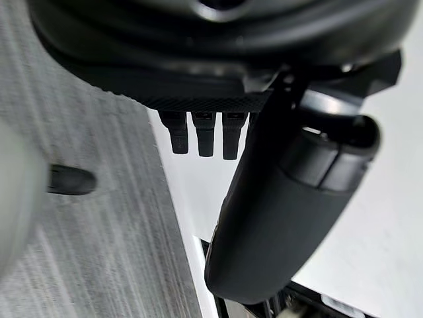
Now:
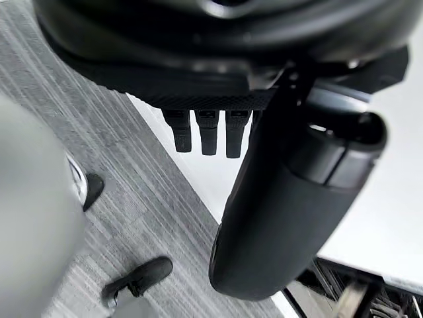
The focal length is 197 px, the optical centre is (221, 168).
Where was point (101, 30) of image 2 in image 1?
on the gripper
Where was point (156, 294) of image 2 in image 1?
[90, 281]
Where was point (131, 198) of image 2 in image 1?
[105, 172]
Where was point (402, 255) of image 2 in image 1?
[344, 272]
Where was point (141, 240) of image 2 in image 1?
[97, 218]
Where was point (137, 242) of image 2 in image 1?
[92, 218]
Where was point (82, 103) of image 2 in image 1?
hidden
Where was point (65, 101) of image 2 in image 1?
hidden
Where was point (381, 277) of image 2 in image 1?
[321, 297]
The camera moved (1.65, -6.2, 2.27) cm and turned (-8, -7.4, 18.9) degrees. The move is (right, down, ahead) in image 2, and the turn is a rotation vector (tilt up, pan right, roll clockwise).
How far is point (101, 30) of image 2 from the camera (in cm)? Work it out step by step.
Match in image 1: it moves with the camera, so can't triangulate
Estimated depth ≈ 4.0 cm
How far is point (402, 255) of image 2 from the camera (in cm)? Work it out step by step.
Match in image 1: (344, 272)
Lens distortion: small
Without the rotation = (344, 272) rotated by (8, 7.4, -18.9) degrees = (400, 197)
Shift in y = 197 - 255 = -58 px
Pixels from centre = 197 - 168 = 29 px
Depth = (focal length * move down - pixels from centre * move ahead) / shift = (197 * (-6.2) - 29 * 2.27) / (-58) = (-1221.4 - 65.83) / (-58) = -1287.23 / (-58) = 22.2 cm
